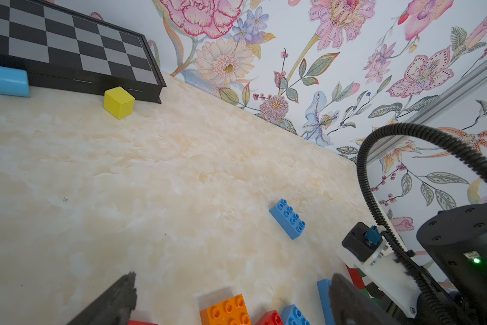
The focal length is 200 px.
- Cutting away the image from the top down, is the six-stud orange brick located at 225,317 gone before the lone blue brick located at 287,218?
- no
- Gripper yanks the lone blue brick located at 287,218 sideways, camera view: which way does it go, right or left?
- left
